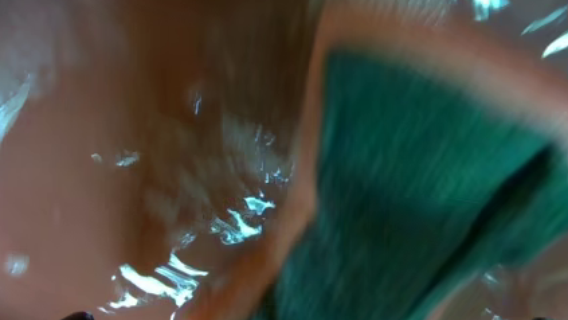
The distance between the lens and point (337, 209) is 8.5 cm.
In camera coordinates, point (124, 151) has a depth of 9.1 cm.
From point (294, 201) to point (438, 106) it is 3.3 cm.
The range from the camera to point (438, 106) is 7.5 cm.
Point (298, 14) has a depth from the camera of 7.4 cm.
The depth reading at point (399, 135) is 7.8 cm.
